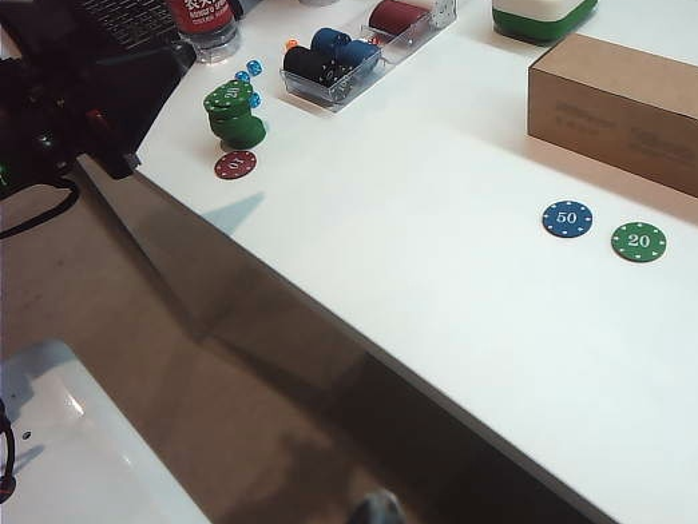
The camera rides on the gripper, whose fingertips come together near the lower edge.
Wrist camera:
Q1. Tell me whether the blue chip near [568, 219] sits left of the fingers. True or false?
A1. false

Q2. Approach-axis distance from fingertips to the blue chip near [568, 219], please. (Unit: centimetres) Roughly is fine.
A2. about 36 centimetres

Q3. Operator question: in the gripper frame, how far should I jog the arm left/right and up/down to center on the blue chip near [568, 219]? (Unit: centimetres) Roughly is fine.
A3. 11 centimetres to the right, 14 centimetres down

